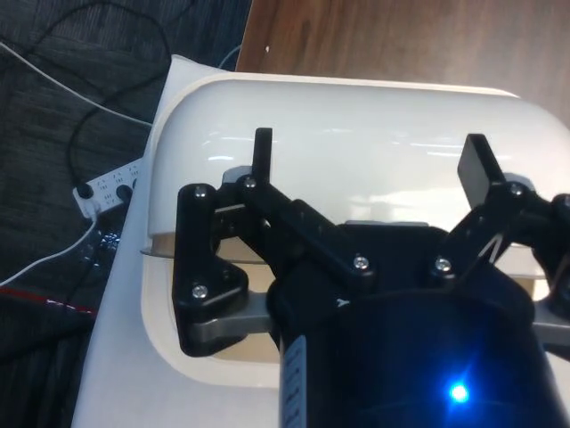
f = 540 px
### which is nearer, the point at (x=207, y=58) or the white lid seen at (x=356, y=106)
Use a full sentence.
From the camera's viewpoint, the closer of the point at (x=207, y=58) and the white lid seen at (x=356, y=106) is the white lid seen at (x=356, y=106).

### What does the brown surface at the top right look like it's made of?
Wood or wood-look laminate

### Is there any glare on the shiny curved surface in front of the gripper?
Yes, bright reflections of light show up on it.

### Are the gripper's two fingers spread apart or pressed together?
Spread apart

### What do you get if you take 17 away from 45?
Taking 17 away from 45 leaves 28.

